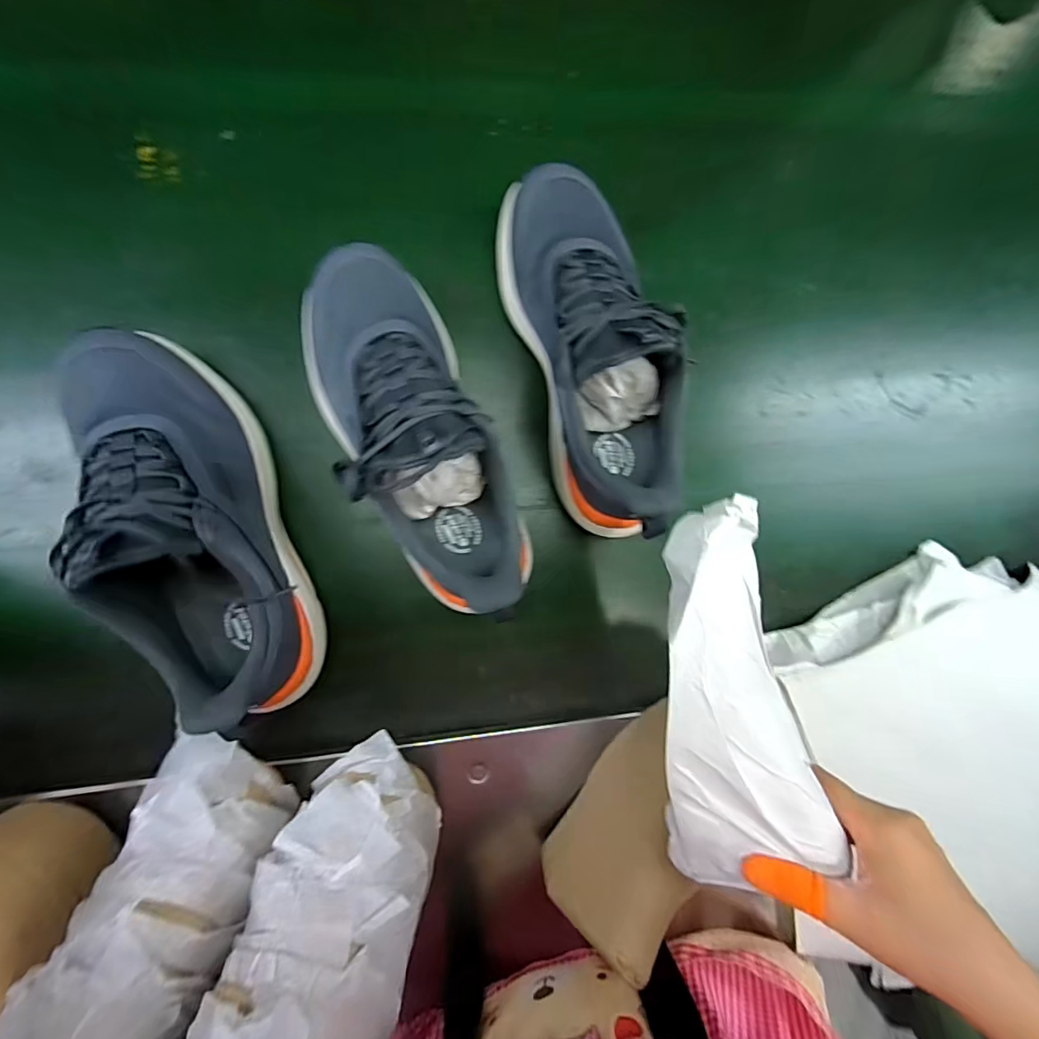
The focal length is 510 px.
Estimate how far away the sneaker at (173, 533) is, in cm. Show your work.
Opposite edges: (100, 328), (231, 738)
Actual span across the line of sight ≈ 32.0 cm
Span in pixels = √((231 - 100)² + (738 - 328)²) = 430 px
Distance = focal length · actual span / span in pixels = 510 · 32.0 / 430 = 38.0 cm
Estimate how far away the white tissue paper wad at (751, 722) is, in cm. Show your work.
Opposite edges: (725, 497), (829, 876)
Actual span across the line of sight ≈ 21.7 cm
Span in pixels = √((829 - 725)² + (876 - 497)²) = 393 px
Distance = focal length · actual span / span in pixels = 510 · 21.7 / 393 = 28.2 cm
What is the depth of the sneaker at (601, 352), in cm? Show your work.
Opposite edges: (549, 164), (655, 536)
Actual span across the line of sight ≈ 32.2 cm
Span in pixels = √((655 - 549)² + (536 - 164)²) = 387 px
Distance = focal length · actual span / span in pixels = 510 · 32.2 / 387 = 42.4 cm
